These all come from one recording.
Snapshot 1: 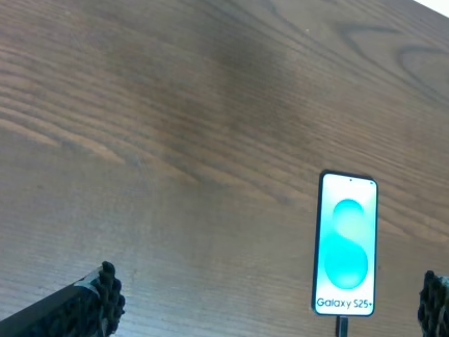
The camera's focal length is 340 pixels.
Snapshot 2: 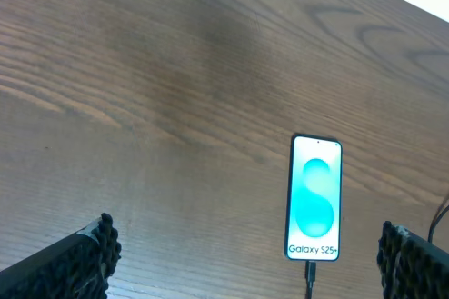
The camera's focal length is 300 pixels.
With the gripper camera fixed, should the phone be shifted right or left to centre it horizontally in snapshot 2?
left
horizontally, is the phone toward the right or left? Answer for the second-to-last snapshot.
right
